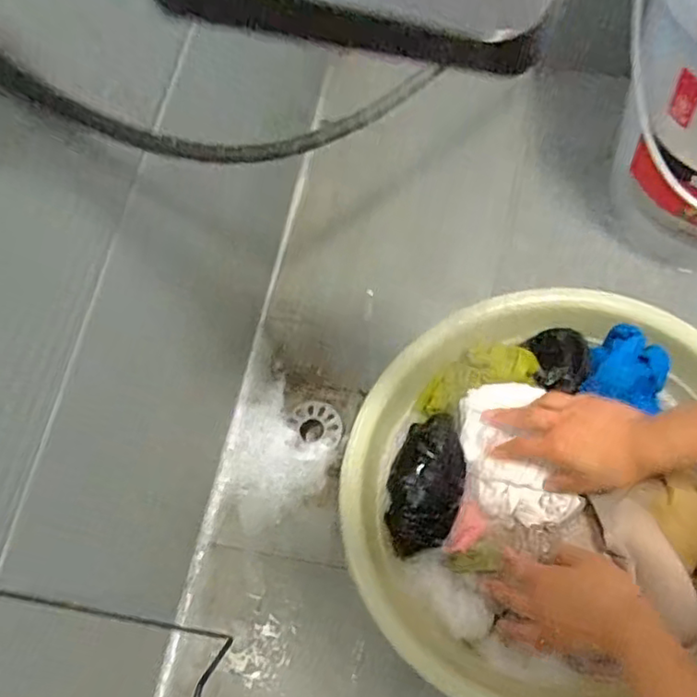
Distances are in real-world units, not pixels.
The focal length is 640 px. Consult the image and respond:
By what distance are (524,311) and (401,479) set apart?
20.6 cm

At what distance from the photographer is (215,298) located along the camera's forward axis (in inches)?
28.44

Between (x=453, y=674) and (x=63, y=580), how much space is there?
34.0 centimetres

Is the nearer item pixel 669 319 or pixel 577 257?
pixel 669 319

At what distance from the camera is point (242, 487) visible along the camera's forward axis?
0.748m

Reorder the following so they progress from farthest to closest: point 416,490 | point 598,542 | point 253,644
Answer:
point 253,644, point 416,490, point 598,542

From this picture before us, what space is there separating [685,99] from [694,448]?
1.150 feet

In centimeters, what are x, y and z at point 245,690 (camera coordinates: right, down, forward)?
(-11.0, 36.7, 64.0)

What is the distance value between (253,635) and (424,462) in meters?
0.279

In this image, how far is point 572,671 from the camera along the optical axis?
509mm

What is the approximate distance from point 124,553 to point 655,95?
65.4cm

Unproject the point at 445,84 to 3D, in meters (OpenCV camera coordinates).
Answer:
(0.124, -0.298, 0.831)

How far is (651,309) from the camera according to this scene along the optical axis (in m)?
0.596

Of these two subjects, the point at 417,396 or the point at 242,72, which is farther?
the point at 242,72

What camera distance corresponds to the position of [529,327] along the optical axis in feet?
2.090

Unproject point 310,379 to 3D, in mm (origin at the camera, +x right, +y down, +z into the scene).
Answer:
(-42, 47, 809)

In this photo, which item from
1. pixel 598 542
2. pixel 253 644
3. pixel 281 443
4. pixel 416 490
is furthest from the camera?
pixel 281 443

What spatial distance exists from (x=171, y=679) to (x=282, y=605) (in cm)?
13.9

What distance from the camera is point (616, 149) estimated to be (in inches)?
31.93

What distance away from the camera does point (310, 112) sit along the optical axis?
0.832 metres

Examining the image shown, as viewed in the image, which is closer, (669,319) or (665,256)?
(669,319)

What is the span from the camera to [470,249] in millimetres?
896

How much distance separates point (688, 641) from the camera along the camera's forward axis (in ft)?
1.572
